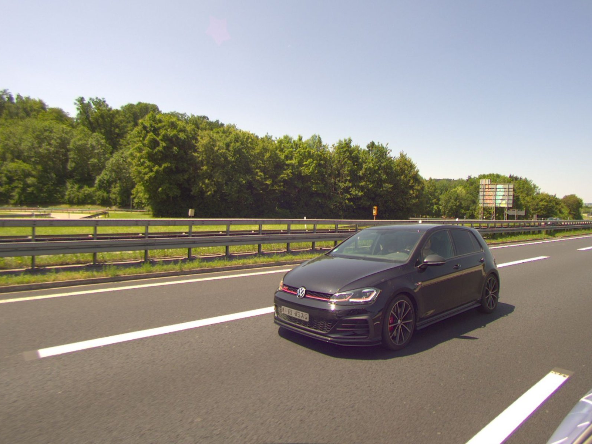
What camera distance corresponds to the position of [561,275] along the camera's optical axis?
985 centimetres

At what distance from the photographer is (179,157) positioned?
44337 millimetres

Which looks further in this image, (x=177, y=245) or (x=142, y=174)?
(x=142, y=174)

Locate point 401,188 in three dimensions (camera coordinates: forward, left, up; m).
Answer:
(56.64, -16.27, 4.98)

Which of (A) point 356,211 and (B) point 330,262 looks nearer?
(B) point 330,262

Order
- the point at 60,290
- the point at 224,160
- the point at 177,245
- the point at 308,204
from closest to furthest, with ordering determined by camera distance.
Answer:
the point at 60,290, the point at 177,245, the point at 224,160, the point at 308,204

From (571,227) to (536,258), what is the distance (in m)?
34.6

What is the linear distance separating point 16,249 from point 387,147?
2081 inches

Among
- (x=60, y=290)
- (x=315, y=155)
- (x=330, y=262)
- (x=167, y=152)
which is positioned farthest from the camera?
(x=315, y=155)

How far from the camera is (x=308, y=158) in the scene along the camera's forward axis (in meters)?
53.4

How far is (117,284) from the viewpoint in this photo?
8380mm

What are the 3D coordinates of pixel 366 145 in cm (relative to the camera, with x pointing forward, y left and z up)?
(5944, -1143, 1196)

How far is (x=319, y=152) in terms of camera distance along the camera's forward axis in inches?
2295

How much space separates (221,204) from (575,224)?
4156 cm

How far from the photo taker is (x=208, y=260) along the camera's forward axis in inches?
455

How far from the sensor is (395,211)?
58.8 meters

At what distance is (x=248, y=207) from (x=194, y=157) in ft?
31.2

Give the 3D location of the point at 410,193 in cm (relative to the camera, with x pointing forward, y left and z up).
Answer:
(5716, -1788, 432)

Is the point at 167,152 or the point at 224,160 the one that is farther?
the point at 224,160

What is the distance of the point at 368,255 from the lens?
5.30 meters

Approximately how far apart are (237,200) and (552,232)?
35782mm

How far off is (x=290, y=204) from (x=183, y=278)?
44.5 meters

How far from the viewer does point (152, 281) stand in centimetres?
900
